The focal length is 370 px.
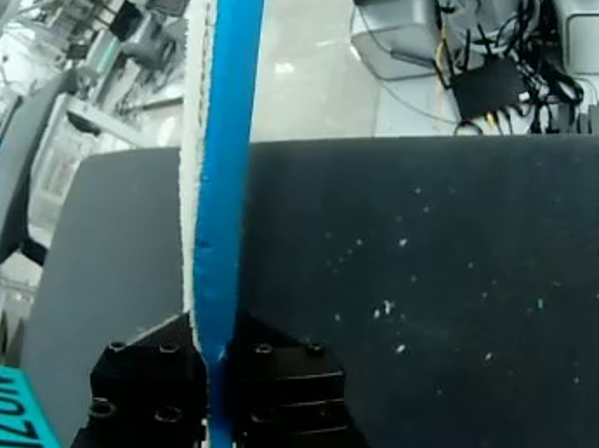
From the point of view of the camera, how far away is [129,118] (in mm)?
2121

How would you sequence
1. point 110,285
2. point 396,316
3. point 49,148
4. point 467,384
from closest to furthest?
point 467,384 < point 396,316 < point 110,285 < point 49,148

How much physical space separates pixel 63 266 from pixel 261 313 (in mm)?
379

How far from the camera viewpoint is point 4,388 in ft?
1.23

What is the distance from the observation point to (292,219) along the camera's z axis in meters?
0.26

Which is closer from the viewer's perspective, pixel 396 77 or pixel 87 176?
pixel 87 176

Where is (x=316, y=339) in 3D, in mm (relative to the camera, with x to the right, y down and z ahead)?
(13, 70, 218)

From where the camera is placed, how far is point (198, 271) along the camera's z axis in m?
0.07

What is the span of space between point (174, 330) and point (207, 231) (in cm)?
3.4

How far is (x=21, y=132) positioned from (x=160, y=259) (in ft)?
4.25

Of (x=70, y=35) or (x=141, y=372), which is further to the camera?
(x=70, y=35)

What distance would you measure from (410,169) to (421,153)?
1.2cm

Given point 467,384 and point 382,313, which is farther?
point 382,313

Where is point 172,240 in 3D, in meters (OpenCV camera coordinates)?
(-0.115, 0.016, 0.323)

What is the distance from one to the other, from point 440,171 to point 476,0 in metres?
0.81

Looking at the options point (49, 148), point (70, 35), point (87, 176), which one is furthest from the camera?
point (70, 35)

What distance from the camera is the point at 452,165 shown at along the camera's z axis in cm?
20.1

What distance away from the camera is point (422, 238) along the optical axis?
200 mm

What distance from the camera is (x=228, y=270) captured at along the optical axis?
0.07 meters

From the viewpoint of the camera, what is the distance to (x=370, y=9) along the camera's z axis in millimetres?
821

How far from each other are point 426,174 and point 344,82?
1125 mm

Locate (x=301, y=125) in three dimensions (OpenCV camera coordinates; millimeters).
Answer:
(13, -349, 1291)

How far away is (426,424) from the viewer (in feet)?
0.54
